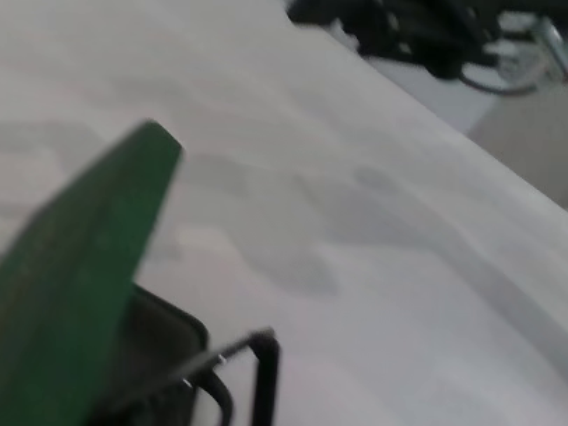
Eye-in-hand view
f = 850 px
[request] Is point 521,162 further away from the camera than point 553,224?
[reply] Yep.
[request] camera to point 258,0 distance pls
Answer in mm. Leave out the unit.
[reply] 785
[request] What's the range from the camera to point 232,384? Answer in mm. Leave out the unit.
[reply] 332
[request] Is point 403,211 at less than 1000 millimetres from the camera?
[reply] Yep.
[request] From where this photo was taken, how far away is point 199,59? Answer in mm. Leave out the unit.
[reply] 582
